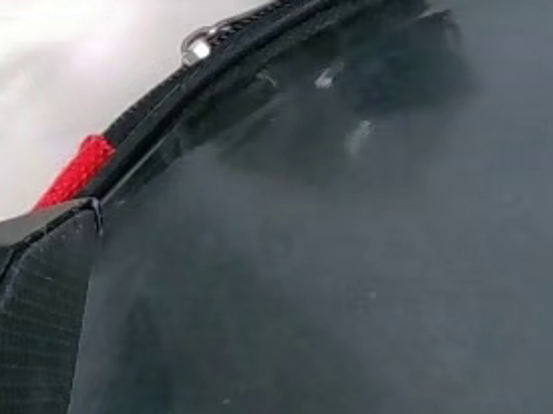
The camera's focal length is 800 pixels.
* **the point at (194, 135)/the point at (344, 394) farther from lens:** The point at (194, 135).
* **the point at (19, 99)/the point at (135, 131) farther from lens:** The point at (19, 99).
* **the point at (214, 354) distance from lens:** 109 mm.
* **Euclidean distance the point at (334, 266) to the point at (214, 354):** 21 mm.
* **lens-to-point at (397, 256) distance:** 114 mm.
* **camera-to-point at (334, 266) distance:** 114 mm.
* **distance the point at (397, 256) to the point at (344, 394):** 21 mm.
